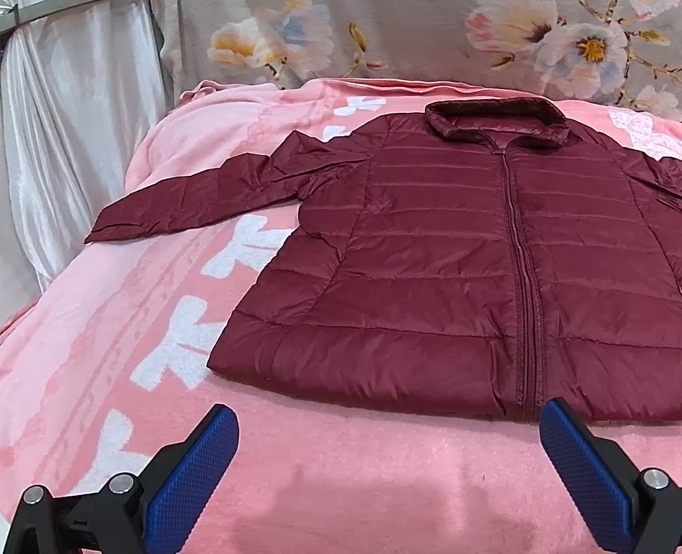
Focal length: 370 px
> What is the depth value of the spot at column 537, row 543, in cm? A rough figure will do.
About 15 centimetres.
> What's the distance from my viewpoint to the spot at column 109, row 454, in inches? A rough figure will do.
Its depth is about 10 inches.
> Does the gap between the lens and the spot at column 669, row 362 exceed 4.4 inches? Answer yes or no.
yes
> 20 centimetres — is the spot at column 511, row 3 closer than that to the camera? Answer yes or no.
no
